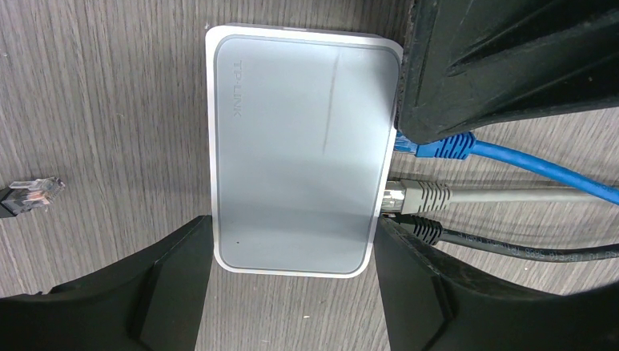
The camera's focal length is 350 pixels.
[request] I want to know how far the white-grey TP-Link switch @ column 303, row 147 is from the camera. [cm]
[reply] I'd estimate 13 cm.
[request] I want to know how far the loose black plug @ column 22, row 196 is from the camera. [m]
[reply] The camera is 0.14 m from the loose black plug @ column 22, row 196.
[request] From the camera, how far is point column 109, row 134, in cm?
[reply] Looks like 15 cm.
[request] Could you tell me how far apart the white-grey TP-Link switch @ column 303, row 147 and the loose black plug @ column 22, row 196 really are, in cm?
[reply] Looks like 12 cm.
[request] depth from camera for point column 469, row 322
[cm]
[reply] Close to 6 cm.
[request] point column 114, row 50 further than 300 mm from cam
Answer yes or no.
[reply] No
